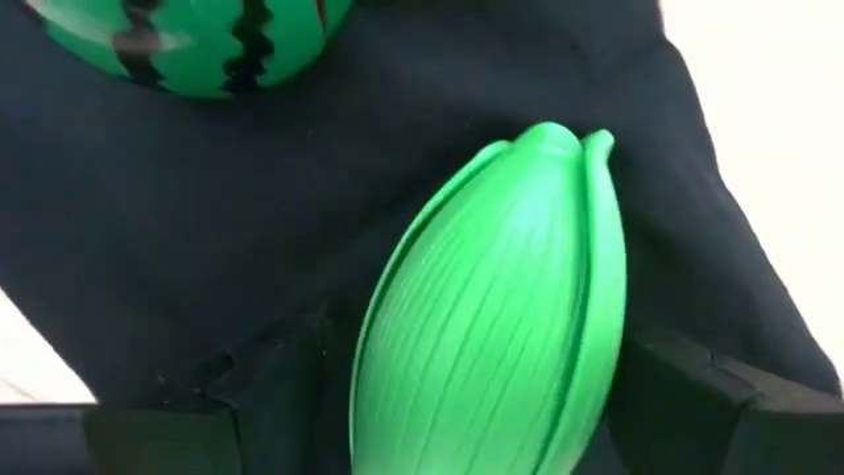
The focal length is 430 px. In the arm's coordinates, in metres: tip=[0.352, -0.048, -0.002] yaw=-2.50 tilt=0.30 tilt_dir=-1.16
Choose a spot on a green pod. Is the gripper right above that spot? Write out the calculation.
Green pod: pixel (491, 341)
Spot straight below the gripper: (460, 314)
Error right in the image ≈ 0.001 m
Error up in the image ≈ 0.001 m
Image right, in the arm's axes = (cos(yaw), sin(yaw)) = (cos(-2.50), sin(-2.50)) = (-0.801, -0.598)
Image up, in the arm's axes = (-sin(yaw), cos(yaw)) = (0.598, -0.801)
Move = error right × image right + error up × image up = 0.001 × (-0.801, -0.598) + 0.001 × (0.598, -0.801) = (0.000, -0.001) m
New position = tip + move = (0.352, -0.048) + (0.000, -0.001) = (0.352, -0.049) m
Distance to move = √(0.000² + (-0.001)²) = 0.001 m
Lined up (within 0.02 m)? 0.001 < 0.02, so yes
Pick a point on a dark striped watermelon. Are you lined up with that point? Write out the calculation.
Dark striped watermelon: pixel (198, 48)
Spot straight below the gripper: (460, 314)
Error right in the image ≈ -0.050 m
Error up in the image ≈ 0.052 m
Image right, in the arm's axes = (cos(yaw), sin(yaw)) = (cos(-2.50), sin(-2.50)) = (-0.801, -0.598)
Image up, in the arm's axes = (-sin(yaw), cos(yaw)) = (0.598, -0.801)
Move = error right × image right + error up × image up = -0.050 × (-0.801, -0.598) + 0.052 × (0.598, -0.801) = (0.071, -0.012) m
New position = tip + move = (0.352, -0.048) + (0.071, -0.012) = (0.423, -0.060) m
Distance to move = √(0.071² + (-0.012)²) = 0.072 m
Lined up (within 0.02 m)? 0.072 ≥ 0.02, so no
